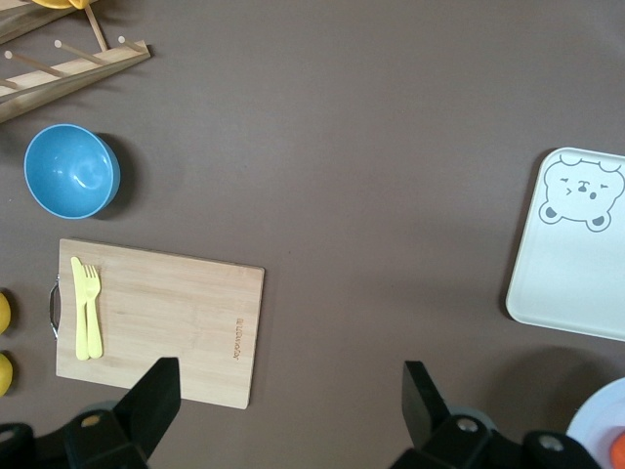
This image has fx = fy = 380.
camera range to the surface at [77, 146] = 56.3 centimetres.
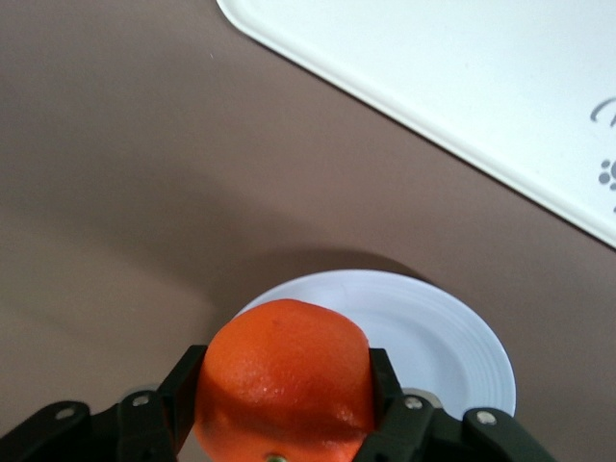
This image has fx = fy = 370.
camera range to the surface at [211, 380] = 12.9 centimetres.
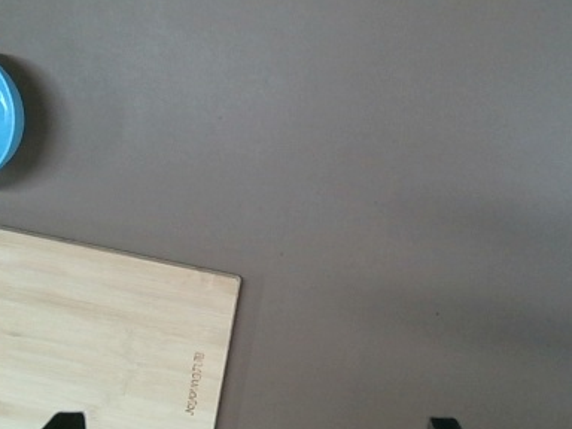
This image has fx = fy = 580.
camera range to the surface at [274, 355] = 59.3 centimetres.
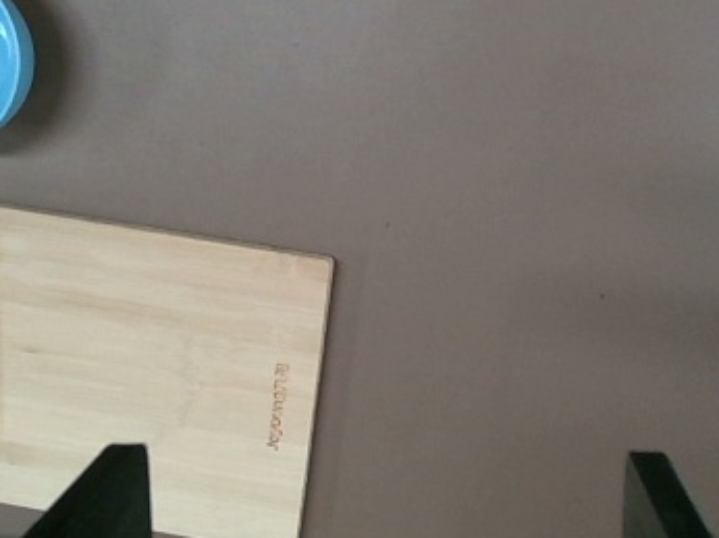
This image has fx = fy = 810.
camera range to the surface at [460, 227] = 59.1 centimetres.
